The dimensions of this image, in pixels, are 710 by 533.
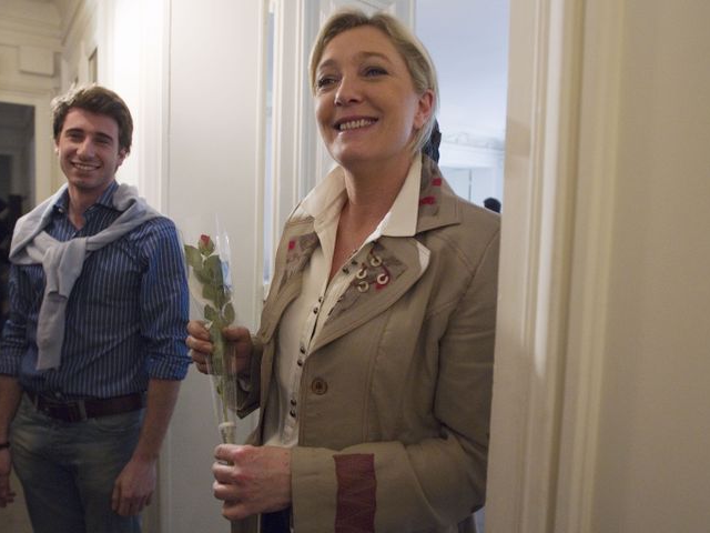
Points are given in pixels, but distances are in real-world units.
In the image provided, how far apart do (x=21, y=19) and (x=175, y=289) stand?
3675 millimetres

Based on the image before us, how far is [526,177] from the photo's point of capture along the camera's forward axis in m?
0.60

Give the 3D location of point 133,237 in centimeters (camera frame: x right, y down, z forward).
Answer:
(-66, -9, 151)

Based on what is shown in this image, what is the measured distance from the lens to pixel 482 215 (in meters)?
0.86

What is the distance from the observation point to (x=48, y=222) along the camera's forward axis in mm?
1618

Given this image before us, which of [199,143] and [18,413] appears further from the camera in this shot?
[199,143]

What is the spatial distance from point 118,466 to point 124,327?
41cm

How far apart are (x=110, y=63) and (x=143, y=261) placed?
1.67 m

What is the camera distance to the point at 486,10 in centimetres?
393

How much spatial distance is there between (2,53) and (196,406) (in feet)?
11.4

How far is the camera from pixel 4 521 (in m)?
2.56

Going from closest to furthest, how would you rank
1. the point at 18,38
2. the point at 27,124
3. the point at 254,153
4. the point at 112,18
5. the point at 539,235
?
the point at 539,235 < the point at 254,153 < the point at 112,18 < the point at 18,38 < the point at 27,124

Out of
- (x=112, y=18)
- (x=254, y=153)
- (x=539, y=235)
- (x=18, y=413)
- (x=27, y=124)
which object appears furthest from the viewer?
(x=27, y=124)

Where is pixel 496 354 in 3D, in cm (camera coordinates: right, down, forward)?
(19, 12, 65)

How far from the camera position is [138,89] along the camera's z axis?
2.14 metres

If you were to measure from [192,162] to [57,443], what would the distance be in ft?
3.47

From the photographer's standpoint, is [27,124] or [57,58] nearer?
[57,58]

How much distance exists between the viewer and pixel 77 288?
1.47 meters

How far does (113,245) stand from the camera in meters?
1.49

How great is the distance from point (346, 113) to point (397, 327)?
1.40 ft

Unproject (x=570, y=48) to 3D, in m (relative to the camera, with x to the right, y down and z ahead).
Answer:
(0.23, -0.23, 0.53)

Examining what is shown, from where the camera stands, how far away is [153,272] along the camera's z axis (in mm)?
1485

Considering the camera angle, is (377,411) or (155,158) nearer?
(377,411)
